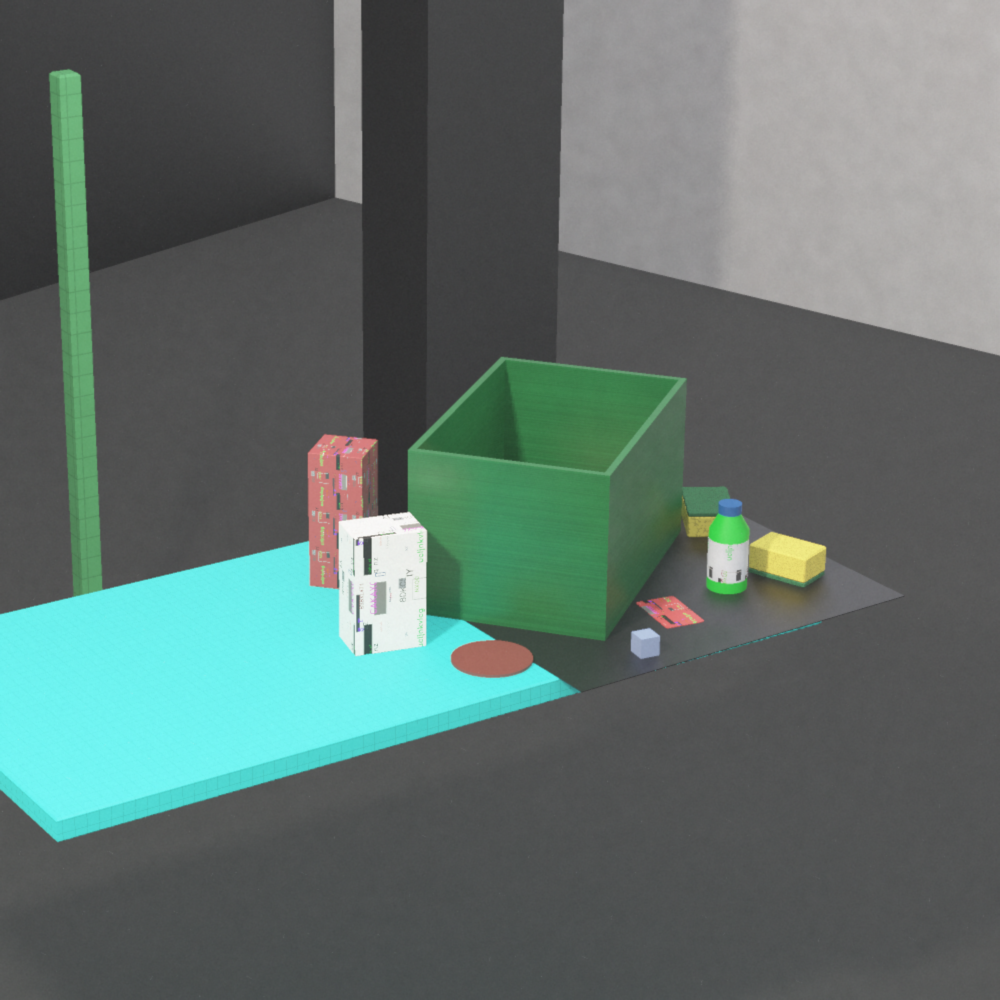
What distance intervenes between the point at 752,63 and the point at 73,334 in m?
3.050

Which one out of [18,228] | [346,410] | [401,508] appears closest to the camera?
[401,508]

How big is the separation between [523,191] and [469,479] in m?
2.008

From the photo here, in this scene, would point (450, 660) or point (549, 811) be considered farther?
point (549, 811)

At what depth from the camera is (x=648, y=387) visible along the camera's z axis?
377.5 centimetres

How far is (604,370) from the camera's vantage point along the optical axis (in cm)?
378.9

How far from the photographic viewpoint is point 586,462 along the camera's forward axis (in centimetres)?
384.2

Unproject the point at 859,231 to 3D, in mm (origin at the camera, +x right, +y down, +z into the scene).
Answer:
(902, -674, 7084)

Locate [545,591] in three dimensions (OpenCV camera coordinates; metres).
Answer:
(0.057, 0.114, 3.509)

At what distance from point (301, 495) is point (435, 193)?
957 mm

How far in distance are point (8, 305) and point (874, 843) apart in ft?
11.011

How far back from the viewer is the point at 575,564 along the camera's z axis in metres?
3.483

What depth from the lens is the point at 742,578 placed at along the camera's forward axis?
143.60 inches

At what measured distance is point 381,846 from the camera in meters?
4.582

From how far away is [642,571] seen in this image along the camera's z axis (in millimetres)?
3655

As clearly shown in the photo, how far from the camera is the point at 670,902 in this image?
4426mm

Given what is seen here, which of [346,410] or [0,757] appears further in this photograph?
[346,410]

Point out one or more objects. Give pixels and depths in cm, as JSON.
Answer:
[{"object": "cube", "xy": [645, 643], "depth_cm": 345.5}, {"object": "coaster", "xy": [491, 659], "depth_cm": 344.3}]
